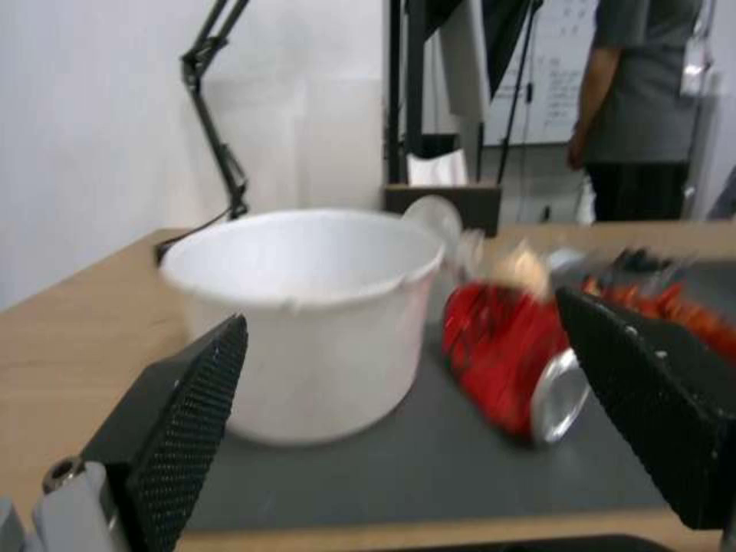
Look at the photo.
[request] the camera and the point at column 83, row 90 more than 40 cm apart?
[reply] yes
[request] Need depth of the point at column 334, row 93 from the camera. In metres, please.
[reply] 0.758
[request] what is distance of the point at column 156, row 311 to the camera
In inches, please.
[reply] 18.6
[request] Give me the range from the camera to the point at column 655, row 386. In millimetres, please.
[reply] 79
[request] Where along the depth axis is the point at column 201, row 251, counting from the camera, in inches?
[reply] 13.5
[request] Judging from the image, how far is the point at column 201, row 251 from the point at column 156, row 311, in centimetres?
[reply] 18.0
